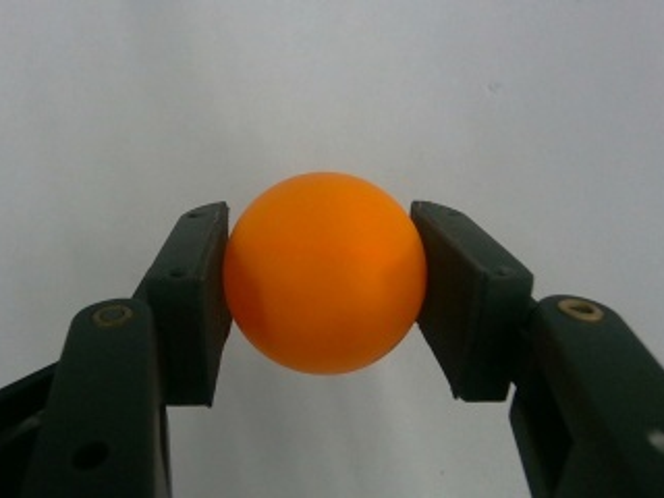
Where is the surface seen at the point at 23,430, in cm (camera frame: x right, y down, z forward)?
(-4.6, 2.7, 6.2)

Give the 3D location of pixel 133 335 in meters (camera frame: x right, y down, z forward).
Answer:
(-0.031, 0.013, 0.067)

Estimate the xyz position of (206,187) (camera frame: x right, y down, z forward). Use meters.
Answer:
(-0.045, -0.022, 0.156)

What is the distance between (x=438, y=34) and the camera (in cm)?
16.1

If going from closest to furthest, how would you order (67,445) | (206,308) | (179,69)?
(67,445)
(206,308)
(179,69)

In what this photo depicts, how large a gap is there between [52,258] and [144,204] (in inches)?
1.53

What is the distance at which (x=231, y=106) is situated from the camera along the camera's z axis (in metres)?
0.156

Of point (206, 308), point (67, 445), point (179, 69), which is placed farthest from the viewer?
point (179, 69)

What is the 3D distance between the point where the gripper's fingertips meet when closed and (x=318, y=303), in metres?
0.023

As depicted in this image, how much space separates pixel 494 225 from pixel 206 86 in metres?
0.112

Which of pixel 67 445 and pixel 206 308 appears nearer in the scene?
pixel 67 445

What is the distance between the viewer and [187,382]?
80mm

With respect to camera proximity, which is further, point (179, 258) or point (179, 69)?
point (179, 69)

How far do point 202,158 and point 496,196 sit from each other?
0.104 meters

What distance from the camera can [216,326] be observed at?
8.8 cm

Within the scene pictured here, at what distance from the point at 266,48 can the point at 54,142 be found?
0.083 metres

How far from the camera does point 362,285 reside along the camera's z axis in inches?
3.51

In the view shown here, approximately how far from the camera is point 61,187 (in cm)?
15.2

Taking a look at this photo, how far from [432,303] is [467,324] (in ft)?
0.052

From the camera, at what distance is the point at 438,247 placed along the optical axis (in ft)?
0.314

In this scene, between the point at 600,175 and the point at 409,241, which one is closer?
the point at 409,241

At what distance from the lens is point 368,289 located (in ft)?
0.294

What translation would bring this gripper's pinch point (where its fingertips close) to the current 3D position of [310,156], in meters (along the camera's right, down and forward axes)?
(-0.005, -0.041, 0.045)

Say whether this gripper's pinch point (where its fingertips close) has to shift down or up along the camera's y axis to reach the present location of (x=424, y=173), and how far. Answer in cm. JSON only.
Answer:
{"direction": "up", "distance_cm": 3.5}

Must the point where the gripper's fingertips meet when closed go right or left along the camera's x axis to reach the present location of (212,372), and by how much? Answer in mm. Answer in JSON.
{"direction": "left", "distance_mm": 20}

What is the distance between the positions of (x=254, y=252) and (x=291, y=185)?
0.017m

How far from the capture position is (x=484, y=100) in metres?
0.162
